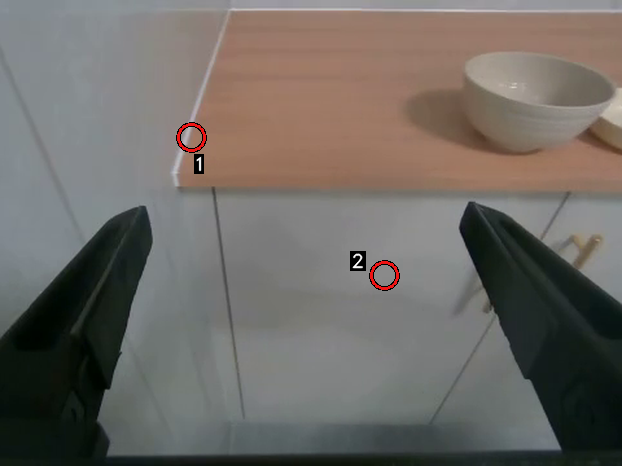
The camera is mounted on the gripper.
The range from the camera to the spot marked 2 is 0.489 m.
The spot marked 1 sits 0.428 m from the camera.
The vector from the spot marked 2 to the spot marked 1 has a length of 0.261 m.
